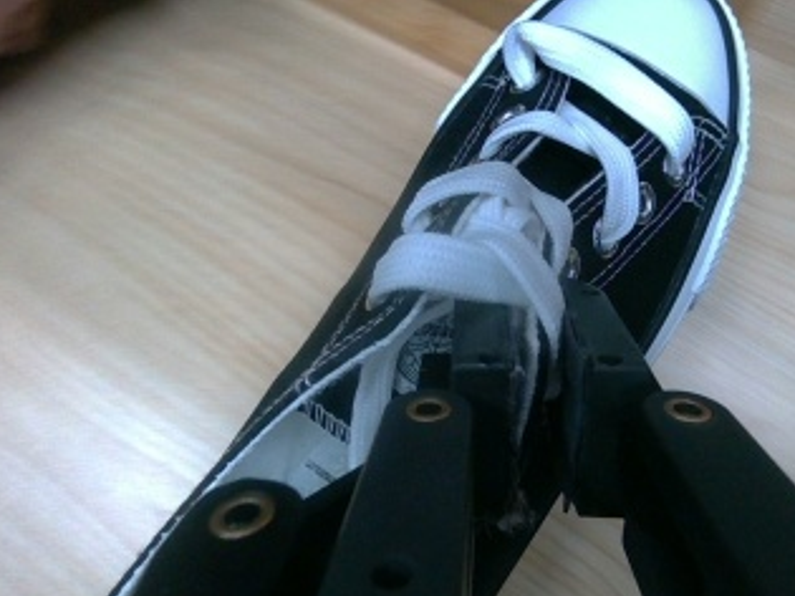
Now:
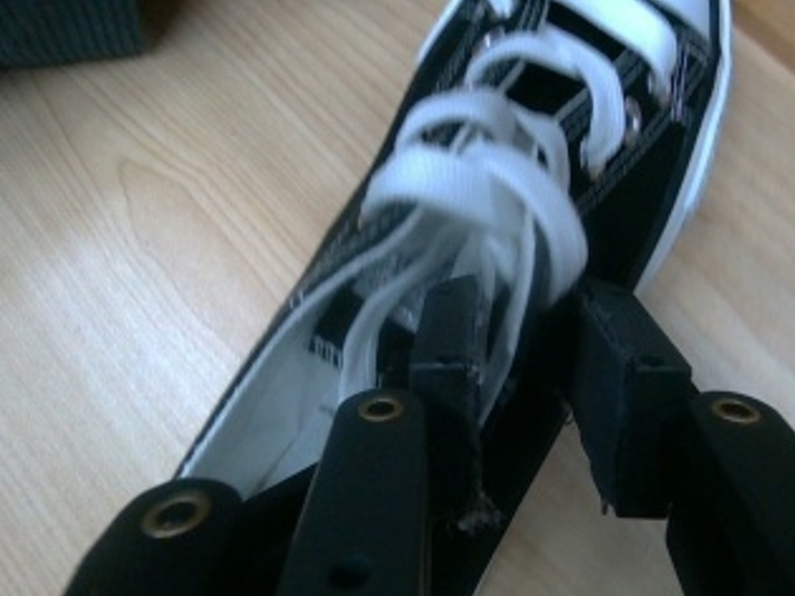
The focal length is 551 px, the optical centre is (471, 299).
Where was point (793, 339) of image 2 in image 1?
hidden
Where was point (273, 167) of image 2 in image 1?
[37, 278]
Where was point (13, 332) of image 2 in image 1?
out of view
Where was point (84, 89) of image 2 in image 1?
out of view
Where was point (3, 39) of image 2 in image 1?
out of view
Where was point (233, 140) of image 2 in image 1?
out of view
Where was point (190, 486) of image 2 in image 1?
on the gripper
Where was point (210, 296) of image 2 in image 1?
out of view
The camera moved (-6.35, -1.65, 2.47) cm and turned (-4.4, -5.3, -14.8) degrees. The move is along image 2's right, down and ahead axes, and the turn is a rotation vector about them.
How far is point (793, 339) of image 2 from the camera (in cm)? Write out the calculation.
Same point in image 1: hidden, so can't triangulate
Depth by eye: about 16.8 cm
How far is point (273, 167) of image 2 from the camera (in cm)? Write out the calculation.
Same point in image 1: (37, 278)
Lens distortion: small
Without the rotation = (37, 278) rotated by (4.4, 5.3, 14.8) degrees = (132, 140)
Disparity in x = 132 - 273 = -141 px
Pixels from centre = 132 - 471 = -339 px
Depth = (focal length * move right - pixels from centre * move ahead) / disparity = (551 * (-6.35) - (-339) * 2.47) / (-141) = (-3498.85 - (-837.33)) / (-141) = -2661.52 / (-141) = 18.9 cm
